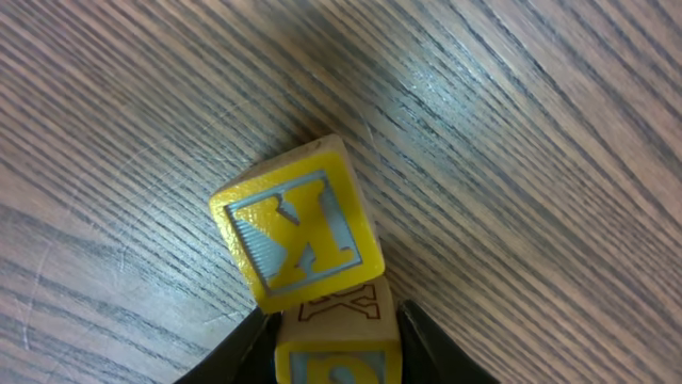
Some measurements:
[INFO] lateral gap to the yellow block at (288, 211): Left: 10 mm.
